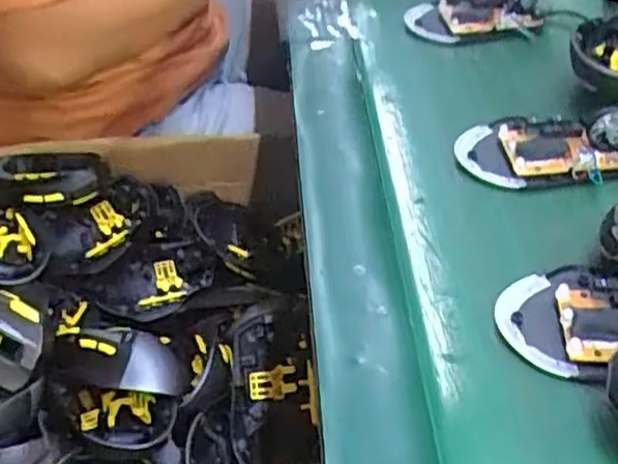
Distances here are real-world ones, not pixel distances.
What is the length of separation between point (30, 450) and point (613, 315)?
36.1cm

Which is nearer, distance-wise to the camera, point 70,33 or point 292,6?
point 70,33

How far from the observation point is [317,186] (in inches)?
17.59

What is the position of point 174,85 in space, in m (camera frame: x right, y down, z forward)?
(-0.151, -0.164, 0.827)

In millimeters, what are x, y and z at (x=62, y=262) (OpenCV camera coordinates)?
(-228, 28, 686)

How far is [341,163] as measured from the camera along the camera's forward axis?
1.530 ft

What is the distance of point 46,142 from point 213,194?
0.164 m

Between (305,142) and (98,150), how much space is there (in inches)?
12.06

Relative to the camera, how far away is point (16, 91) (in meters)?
0.685

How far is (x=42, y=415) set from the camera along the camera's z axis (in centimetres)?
51.8

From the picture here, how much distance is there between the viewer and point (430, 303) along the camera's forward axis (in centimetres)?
38.9

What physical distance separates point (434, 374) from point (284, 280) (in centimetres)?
36.6

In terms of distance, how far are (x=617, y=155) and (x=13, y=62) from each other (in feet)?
1.568

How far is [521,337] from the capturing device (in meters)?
0.363

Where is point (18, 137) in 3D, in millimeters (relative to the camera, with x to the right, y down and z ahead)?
(-280, -91, 717)

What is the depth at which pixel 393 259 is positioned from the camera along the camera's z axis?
409 mm

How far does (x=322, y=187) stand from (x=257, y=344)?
5.55 inches

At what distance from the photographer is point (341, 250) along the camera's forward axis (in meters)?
0.412

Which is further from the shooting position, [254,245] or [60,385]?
[254,245]

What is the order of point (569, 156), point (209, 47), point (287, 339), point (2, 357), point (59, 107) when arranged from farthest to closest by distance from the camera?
point (209, 47), point (59, 107), point (287, 339), point (2, 357), point (569, 156)

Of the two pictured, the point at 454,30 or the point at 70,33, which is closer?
the point at 70,33

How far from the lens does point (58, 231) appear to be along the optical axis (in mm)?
692

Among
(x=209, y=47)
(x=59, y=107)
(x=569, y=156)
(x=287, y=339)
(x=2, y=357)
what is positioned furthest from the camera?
(x=209, y=47)
